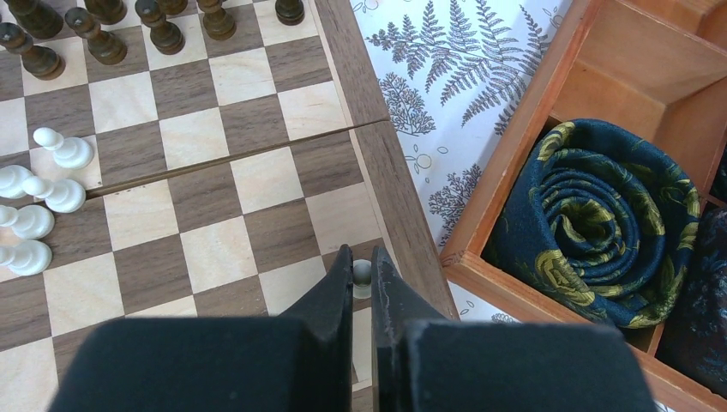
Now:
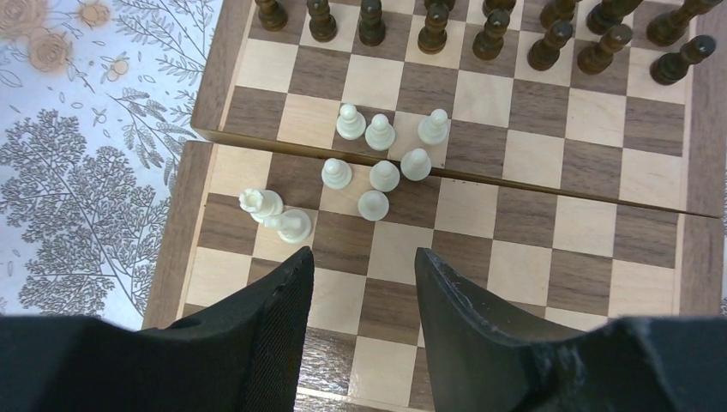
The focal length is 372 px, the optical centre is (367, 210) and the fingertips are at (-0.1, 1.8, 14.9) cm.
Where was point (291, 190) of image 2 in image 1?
out of view
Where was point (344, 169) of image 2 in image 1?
out of view
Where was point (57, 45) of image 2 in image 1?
out of view
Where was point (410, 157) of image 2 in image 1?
[54, 191]
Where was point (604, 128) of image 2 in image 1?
[253, 82]
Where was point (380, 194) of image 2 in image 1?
[31, 243]
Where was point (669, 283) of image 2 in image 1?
[364, 196]
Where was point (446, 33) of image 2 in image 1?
[57, 53]
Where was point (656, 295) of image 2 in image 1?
[357, 213]
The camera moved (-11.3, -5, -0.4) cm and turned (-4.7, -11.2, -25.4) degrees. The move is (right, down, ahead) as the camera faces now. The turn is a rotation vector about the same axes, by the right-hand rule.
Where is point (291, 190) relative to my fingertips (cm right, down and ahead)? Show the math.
Match in image 1: out of view, so can't triangulate
Depth: about 19.9 cm
Right of the camera = (x - centre x) * depth / focal length = (291 - 367) * 19.9 / 372 = -4.1 cm
Down from the camera = (y - centre y) * depth / focal length = (190 - 210) * 19.9 / 372 = -1.1 cm
From the fingertips = (right, down, depth) - fingertips = (-4.1, -1.1, 19.9) - (-0.1, 1.8, 14.9) = (-4.0, -2.9, 5.0) cm
If I closed now, would that point be between the fingertips? no
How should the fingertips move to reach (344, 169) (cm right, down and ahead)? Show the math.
Match in image 1: out of view, so can't triangulate
Depth: about 18.7 cm
Right of the camera = (x - centre x) * depth / focal length = (344 - 367) * 18.7 / 372 = -1.2 cm
Down from the camera = (y - centre y) * depth / focal length = (169 - 210) * 18.7 / 372 = -2.1 cm
From the fingertips = (right, down, depth) - fingertips = (-1.2, -2.1, 18.7) - (-0.1, 1.8, 14.9) = (-1.1, -3.9, 3.8) cm
If I closed now, would that point be between the fingertips? no
